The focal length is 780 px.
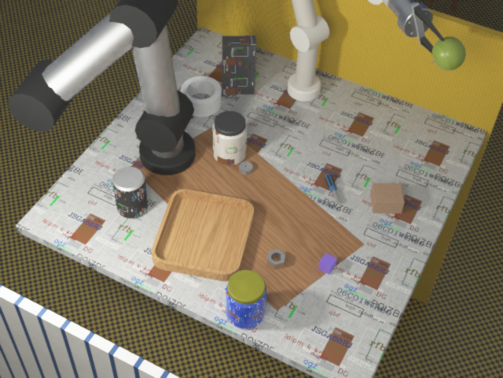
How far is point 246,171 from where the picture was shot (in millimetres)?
1931

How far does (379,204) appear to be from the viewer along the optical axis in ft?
6.059

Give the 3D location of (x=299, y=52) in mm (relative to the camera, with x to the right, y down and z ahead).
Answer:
(124, -356, 2031)

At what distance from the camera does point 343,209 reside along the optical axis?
1878 mm

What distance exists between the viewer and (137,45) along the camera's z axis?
5.397 ft

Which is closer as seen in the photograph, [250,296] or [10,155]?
[250,296]

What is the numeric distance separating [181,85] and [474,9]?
2.249m

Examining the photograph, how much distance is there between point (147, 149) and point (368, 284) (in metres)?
0.640

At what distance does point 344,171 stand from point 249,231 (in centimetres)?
31.7

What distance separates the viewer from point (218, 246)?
1792 millimetres

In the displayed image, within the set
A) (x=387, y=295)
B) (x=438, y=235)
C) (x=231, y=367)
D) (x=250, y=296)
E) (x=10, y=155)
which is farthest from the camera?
(x=10, y=155)

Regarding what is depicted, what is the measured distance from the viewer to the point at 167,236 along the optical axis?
1.807m

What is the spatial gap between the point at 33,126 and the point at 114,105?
1643mm

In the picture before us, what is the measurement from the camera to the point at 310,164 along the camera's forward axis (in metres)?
1.972

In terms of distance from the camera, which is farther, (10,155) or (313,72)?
(10,155)

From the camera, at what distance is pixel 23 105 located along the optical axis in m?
1.645

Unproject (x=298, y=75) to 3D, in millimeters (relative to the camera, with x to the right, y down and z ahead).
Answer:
(125, -304, 2083)
